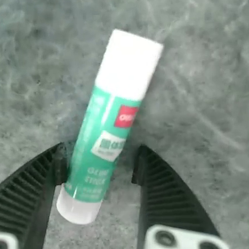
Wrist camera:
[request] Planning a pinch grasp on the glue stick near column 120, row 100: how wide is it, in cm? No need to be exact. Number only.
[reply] 2
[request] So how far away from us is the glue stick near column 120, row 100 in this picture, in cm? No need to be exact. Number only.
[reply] 11
